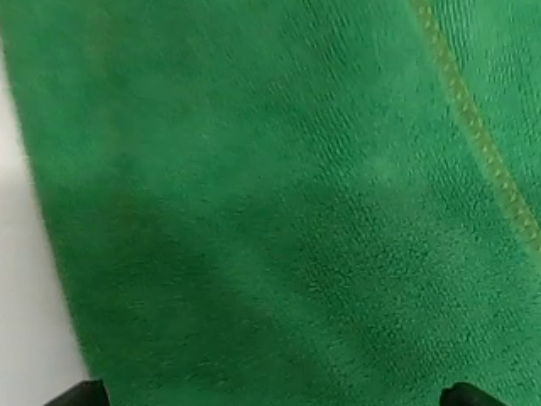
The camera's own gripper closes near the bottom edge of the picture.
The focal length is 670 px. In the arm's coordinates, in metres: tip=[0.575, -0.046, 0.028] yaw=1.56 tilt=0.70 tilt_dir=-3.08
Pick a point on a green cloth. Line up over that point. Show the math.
Green cloth: at (379, 146)
Where the gripper would land: (278, 365)
Error right in the image ≈ 0.024 m
Error up in the image ≈ 0.055 m
Image right, in the arm's axes = (cos(yaw), sin(yaw)) = (cos(1.56), sin(1.56)) = (0.011, 1.000)
Image up, in the arm's axes = (-sin(yaw), cos(yaw)) = (-1.000, 0.011)
Move = error right * image right + error up * image up = 0.024 * (0.011, 1.000) + 0.055 * (-1.000, 0.011) = (-0.055, 0.025) m
New position = tip + move = (0.575, -0.046) + (-0.055, 0.025) = (0.520, -0.021) m
Distance to move = sqrt((-0.055)^2 + 0.025^2) = 0.060 m
Already lined up (within 0.02 m)? 0.060 >= 0.02, so no
